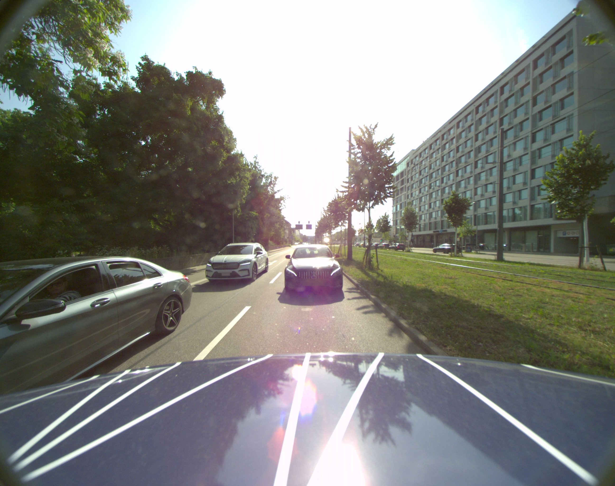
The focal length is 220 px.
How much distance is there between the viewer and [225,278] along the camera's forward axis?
26.5ft

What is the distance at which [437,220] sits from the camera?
59342 mm

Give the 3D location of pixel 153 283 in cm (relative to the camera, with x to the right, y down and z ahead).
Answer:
(-267, 66, 373)

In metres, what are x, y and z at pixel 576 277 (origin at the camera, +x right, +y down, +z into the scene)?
(11.29, 1.36, 9.10)

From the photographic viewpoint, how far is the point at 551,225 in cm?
3301

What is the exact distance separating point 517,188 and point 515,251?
417 inches

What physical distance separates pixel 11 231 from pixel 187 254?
9.26 meters

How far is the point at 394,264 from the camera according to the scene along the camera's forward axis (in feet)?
46.4

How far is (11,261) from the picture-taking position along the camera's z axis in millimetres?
6134

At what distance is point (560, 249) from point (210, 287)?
48.8 m

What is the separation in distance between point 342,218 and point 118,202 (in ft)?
52.4

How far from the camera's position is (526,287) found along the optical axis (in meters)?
6.65

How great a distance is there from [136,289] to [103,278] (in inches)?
17.6

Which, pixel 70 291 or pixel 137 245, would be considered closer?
pixel 70 291

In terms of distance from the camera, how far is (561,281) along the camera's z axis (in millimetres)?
8172

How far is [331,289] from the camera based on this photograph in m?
6.26

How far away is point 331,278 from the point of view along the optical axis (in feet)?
20.9

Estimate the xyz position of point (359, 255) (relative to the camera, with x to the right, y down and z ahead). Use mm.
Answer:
(5461, 1065, 23370)

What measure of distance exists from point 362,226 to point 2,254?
60107 mm

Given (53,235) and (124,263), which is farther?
(124,263)

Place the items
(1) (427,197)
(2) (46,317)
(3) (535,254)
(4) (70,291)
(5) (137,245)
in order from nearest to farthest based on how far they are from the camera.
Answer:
(2) (46,317) → (4) (70,291) → (5) (137,245) → (3) (535,254) → (1) (427,197)

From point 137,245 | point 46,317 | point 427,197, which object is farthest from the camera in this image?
point 427,197
